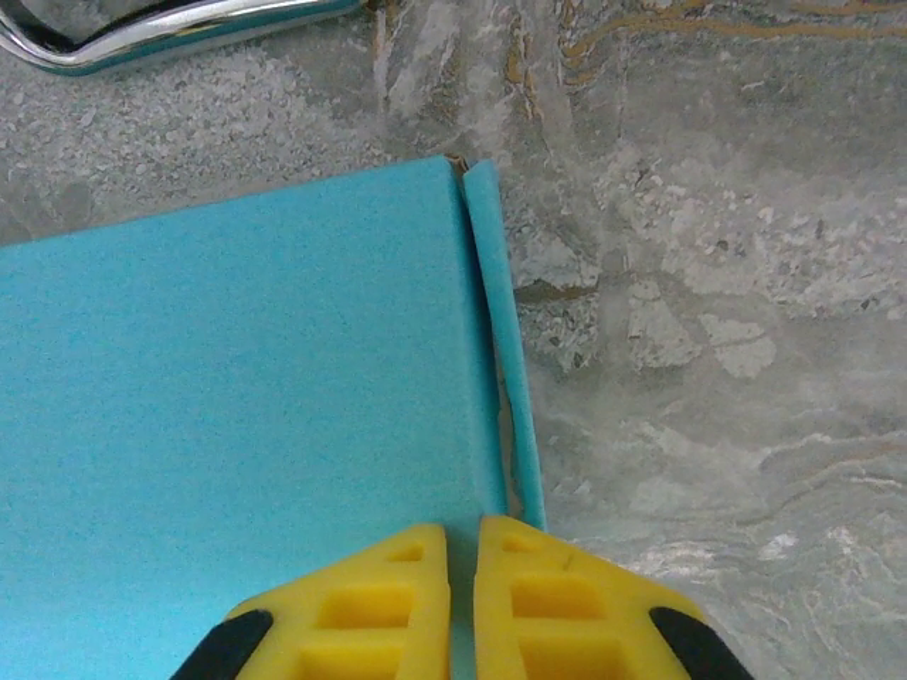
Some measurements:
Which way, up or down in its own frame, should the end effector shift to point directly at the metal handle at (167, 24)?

up

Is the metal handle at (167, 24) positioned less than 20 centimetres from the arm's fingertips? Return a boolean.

true

